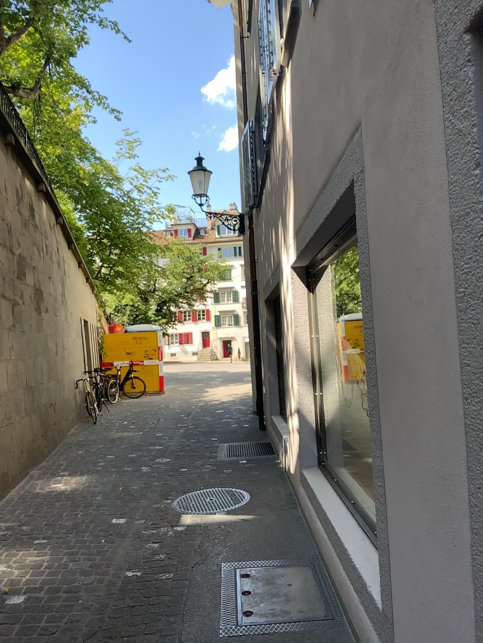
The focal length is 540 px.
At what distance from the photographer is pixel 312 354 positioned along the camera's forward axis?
4.99 m

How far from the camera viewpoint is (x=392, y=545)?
5.97 ft

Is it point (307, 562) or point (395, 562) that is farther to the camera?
point (307, 562)

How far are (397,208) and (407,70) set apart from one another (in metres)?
0.38

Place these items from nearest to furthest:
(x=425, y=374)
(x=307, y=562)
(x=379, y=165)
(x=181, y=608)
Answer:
(x=425, y=374)
(x=379, y=165)
(x=181, y=608)
(x=307, y=562)

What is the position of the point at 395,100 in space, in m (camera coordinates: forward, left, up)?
(1.57, -0.44, 0.64)

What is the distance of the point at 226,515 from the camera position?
4.49 metres

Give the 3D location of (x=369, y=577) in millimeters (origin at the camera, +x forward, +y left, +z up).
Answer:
(2154, -508, -1032)

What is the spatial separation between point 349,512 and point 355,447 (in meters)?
0.72

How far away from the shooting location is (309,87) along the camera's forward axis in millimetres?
3061

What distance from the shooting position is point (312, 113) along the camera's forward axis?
3047 millimetres

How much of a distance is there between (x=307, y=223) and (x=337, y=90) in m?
1.13

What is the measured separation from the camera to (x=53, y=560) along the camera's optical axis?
3.74 m

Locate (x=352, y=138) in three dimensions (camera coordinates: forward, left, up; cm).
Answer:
(210, -43, 71)

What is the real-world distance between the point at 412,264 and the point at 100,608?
107 inches

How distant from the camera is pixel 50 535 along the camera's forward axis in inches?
165

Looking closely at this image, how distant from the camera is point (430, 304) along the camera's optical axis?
4.58ft

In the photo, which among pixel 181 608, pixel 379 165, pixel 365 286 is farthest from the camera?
pixel 181 608

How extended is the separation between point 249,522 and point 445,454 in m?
3.24

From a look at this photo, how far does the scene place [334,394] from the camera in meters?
4.34

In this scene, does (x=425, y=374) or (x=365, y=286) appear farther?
(x=365, y=286)

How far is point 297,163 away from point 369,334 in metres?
2.30

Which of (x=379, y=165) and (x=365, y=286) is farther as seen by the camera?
(x=365, y=286)
